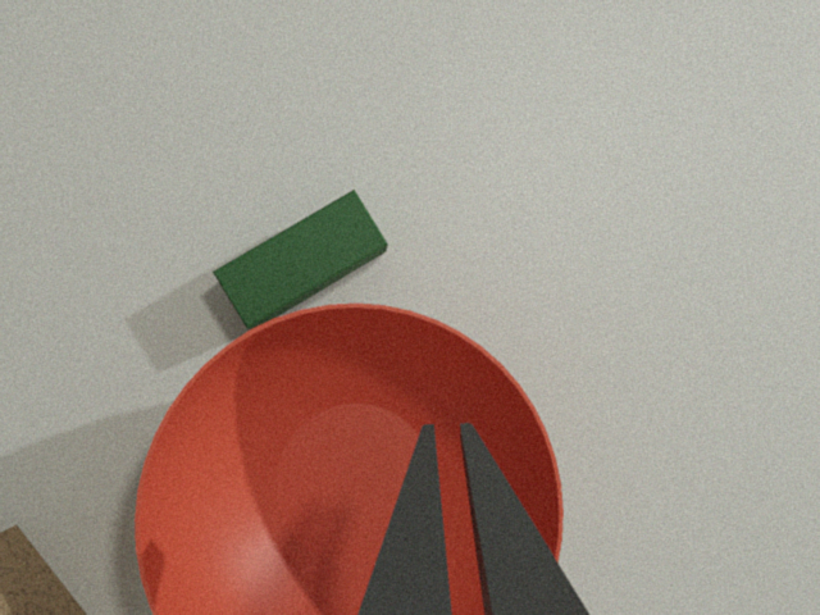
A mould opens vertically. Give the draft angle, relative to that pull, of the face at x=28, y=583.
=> 0 deg
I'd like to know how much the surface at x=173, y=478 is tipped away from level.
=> 69 deg
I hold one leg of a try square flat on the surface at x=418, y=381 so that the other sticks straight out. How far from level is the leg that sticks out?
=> 47 deg
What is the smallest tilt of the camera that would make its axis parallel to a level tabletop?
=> 84 deg
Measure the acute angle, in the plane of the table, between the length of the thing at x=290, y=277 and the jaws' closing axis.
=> 30 deg
